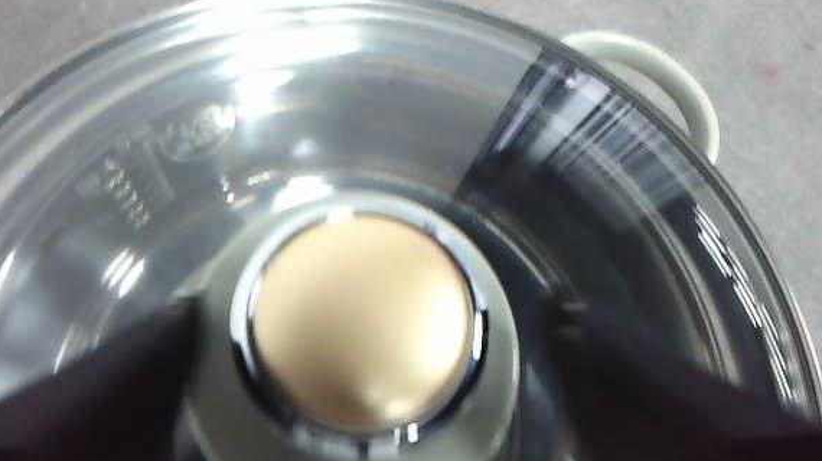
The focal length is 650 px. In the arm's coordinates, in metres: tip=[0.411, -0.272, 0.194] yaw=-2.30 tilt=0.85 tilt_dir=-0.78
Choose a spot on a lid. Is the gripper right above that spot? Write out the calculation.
Lid: at (270, 147)
Going straight down, the gripper lands at: (372, 310)
Offset right in the picture ≈ -0.030 m
Offset up in the picture ≈ 0.070 m
Picture right, in the arm's axes = (cos(yaw), sin(yaw)) = (cos(-2.30), sin(-2.30)) = (-0.666, -0.746)
Picture up, in the arm's axes = (-sin(yaw), cos(yaw)) = (0.746, -0.666)
Move = offset right · picture right + offset up · picture up = -0.030 · (-0.666, -0.746) + 0.070 · (0.746, -0.666) = (0.072, -0.024) m
New position = tip + move = (0.411, -0.272) + (0.072, -0.024) = (0.483, -0.296) m
Length of the move = √(0.072² + (-0.024)²) = 0.076 m
Lined up (within 0.02 m)? 0.076 ≥ 0.02, so no
